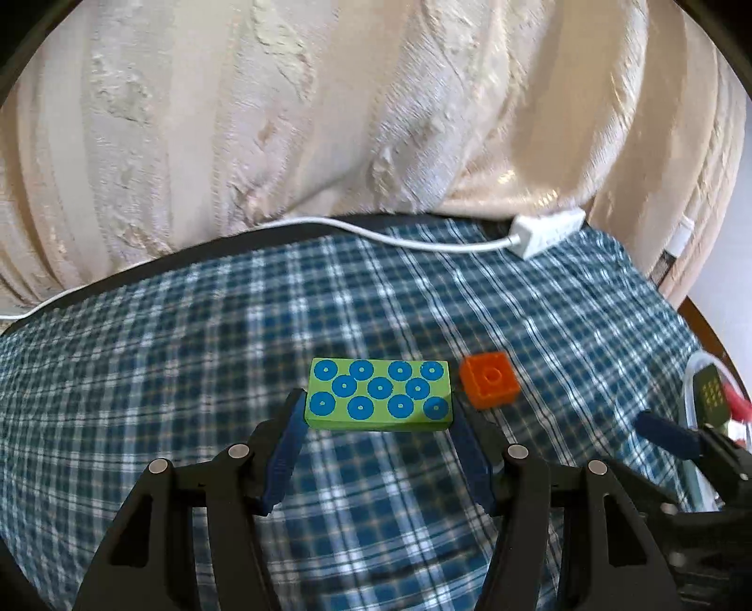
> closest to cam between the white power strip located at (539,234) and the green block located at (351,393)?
The green block.
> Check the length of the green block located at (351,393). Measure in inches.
2.3 inches.
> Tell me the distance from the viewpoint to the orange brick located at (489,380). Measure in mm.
174 millimetres.
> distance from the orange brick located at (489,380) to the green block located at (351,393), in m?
0.104 metres.
